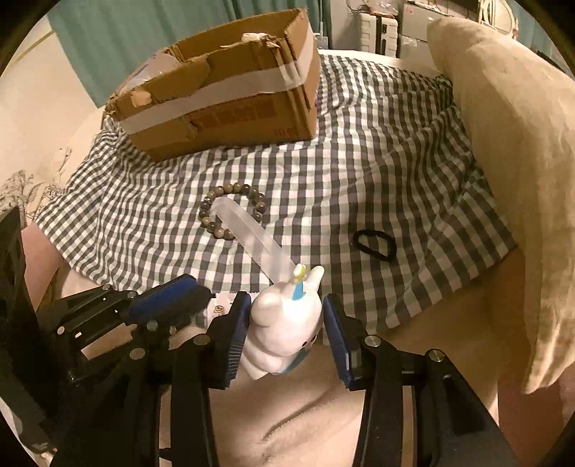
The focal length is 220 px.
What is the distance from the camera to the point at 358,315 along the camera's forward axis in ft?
0.56

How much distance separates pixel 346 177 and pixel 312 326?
0.568 ft

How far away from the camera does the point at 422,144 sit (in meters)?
0.21

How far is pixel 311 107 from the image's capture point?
227mm

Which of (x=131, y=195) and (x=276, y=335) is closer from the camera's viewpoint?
(x=276, y=335)

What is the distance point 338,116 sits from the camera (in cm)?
27.0

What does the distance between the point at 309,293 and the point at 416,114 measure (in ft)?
1.08

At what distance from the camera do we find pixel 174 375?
54mm

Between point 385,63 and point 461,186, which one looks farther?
point 385,63

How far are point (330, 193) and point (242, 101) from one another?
0.460 ft

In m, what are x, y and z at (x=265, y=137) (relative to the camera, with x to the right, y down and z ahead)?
(-0.026, -0.132, 0.258)

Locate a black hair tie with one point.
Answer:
[376,244]

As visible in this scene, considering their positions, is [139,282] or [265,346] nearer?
[265,346]

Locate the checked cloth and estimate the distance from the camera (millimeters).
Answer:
(359, 162), 236 millimeters

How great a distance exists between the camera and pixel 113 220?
258 millimetres

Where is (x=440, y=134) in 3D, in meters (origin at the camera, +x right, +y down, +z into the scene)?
(0.207, -0.144, 0.218)

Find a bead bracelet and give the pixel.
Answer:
(260, 207)

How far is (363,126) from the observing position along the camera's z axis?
0.858 ft

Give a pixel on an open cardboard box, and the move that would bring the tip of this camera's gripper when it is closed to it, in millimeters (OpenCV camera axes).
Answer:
(223,86), offset (-66, -197, 52)

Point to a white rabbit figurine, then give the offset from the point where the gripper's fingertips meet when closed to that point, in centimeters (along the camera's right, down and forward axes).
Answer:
(284, 323), offset (-0.2, 0.1, -3.3)

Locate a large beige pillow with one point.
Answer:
(510, 151)

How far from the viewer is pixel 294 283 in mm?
106

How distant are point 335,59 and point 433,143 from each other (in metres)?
0.29
